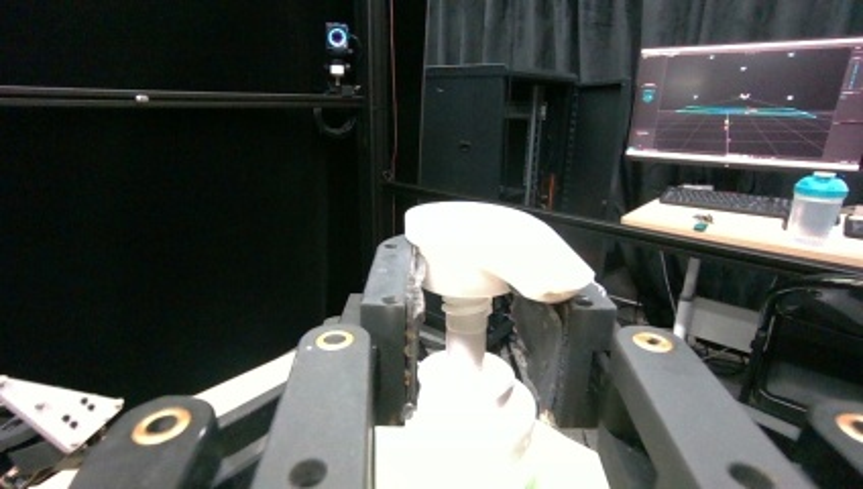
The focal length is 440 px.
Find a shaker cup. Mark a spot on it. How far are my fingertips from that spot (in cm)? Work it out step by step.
Where the fingertips would meet: pixel (465, 270), depth ~ 11.2 cm
Shaker cup: pixel (815, 204), depth ~ 96.1 cm
Ahead = object depth - fingertip depth = 96.1 - 11.2 = 84.9 cm
Right of the fingertips ~ 83.4 cm
Down from the fingertips ~ -9.3 cm
Total distance = sqrt(ahead**2 + right**2 + down**2) = sqrt(84.9**2 + 83.4**2 + (-9.3)**2) = 119.4 cm
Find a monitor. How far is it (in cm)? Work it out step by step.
Location: (745, 104)
Edges: (743, 166), (748, 43)
Apparent span = sqrt((748 - 743)**2 + (166 - 43)**2) = 123 px
True span ~ 35.2 cm
Distance = focal length * true span / apparent span = 440 * 35.2 / 123 = 125.9 cm
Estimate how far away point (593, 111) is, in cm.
173.4
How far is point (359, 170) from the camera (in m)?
1.670
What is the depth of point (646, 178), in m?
1.914
